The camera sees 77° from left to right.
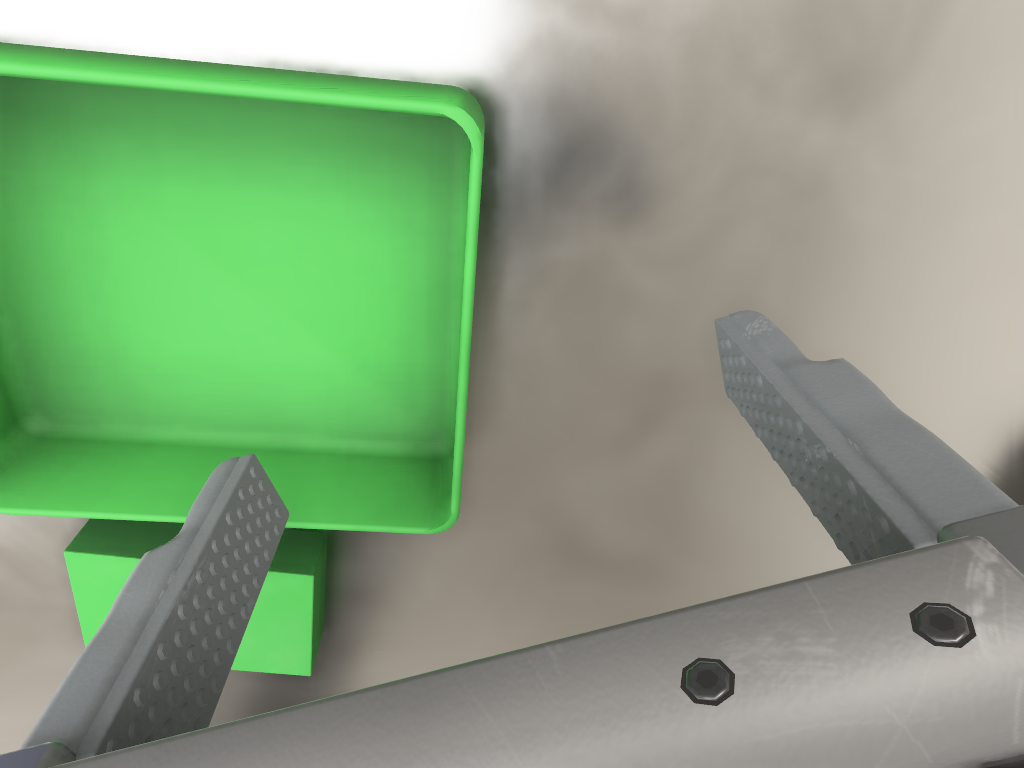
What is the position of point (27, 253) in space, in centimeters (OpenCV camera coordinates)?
(-15.1, -4.1, 20.2)

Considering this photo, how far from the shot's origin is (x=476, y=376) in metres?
0.23

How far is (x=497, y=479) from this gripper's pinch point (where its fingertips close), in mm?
105

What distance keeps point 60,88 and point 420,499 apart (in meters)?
0.16

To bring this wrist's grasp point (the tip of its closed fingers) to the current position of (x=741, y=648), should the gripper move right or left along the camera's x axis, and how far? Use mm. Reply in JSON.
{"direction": "right", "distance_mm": 27}

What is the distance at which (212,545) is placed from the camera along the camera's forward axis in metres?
0.13

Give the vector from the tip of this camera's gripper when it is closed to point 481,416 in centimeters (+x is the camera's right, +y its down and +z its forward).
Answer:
(-0.6, 0.3, 8.6)

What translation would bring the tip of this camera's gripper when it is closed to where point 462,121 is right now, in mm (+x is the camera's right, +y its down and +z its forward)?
(-6, -69, -7)

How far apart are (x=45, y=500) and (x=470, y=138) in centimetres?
17.5

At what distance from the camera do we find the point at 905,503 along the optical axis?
8.5 cm

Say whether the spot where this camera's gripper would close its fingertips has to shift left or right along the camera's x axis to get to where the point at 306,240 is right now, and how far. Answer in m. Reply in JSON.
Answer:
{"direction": "left", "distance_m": 0.059}

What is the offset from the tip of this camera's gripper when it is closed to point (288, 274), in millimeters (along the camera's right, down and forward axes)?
(-66, -44, 54)

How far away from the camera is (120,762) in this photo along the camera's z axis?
2.72 inches

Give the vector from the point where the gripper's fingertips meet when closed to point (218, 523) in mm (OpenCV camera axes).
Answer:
(-55, 19, -22)

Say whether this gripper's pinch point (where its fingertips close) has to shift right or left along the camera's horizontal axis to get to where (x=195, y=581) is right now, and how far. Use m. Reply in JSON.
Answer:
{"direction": "left", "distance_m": 0.053}

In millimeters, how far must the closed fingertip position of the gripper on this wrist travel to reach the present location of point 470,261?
42

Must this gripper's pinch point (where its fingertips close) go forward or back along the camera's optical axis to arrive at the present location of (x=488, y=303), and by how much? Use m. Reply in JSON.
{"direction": "forward", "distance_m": 0.064}

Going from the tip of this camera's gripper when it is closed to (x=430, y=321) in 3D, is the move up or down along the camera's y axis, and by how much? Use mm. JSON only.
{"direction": "up", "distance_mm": 30}

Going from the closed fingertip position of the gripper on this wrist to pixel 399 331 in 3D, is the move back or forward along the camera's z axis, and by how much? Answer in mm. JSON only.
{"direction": "forward", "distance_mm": 65}

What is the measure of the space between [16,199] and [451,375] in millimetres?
142
